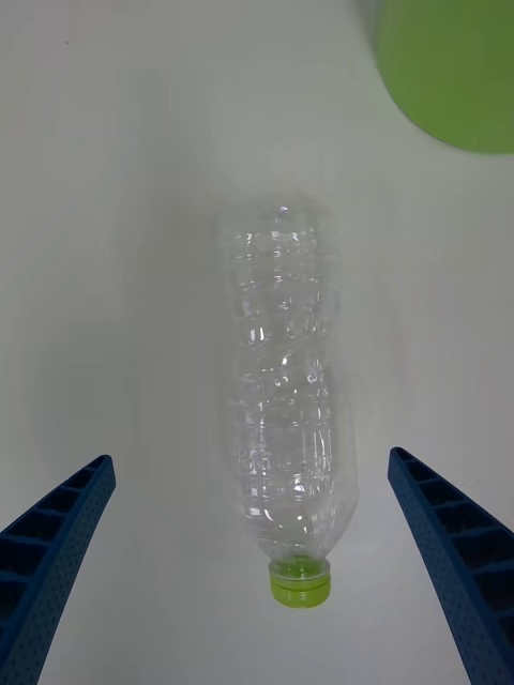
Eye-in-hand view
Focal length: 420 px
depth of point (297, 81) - 269 mm
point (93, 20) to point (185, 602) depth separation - 46 mm
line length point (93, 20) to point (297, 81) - 143 mm
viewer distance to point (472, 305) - 247 mm
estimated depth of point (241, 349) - 252 mm
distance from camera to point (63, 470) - 248 mm
